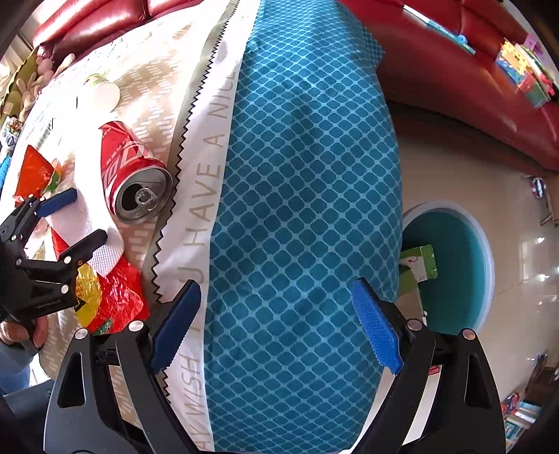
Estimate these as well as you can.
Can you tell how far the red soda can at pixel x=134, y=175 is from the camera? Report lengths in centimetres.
~11.8cm

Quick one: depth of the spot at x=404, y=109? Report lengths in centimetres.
~44.3cm

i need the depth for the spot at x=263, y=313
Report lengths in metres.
~0.135m

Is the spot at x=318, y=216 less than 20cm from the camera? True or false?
true

